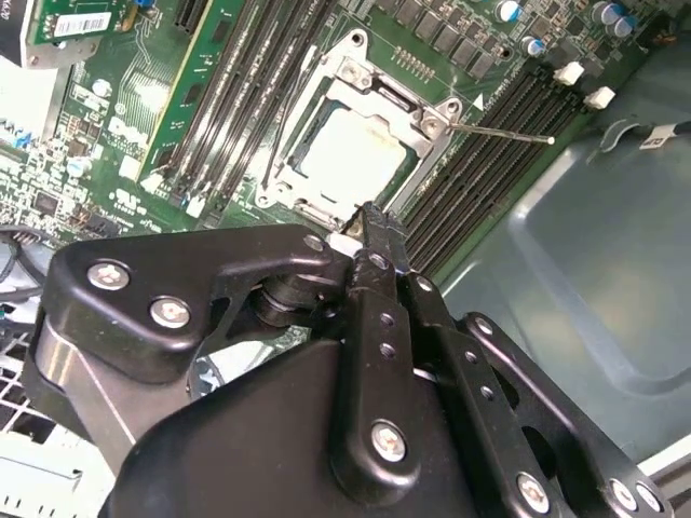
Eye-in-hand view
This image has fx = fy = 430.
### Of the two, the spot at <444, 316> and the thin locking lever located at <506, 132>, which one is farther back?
thin locking lever located at <506, 132>

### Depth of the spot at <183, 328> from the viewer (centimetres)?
6.8

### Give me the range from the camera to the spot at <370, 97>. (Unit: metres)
0.201

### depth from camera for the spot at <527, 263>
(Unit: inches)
8.3

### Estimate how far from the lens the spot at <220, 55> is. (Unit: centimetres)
19.2

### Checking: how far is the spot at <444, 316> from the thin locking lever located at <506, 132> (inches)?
5.3

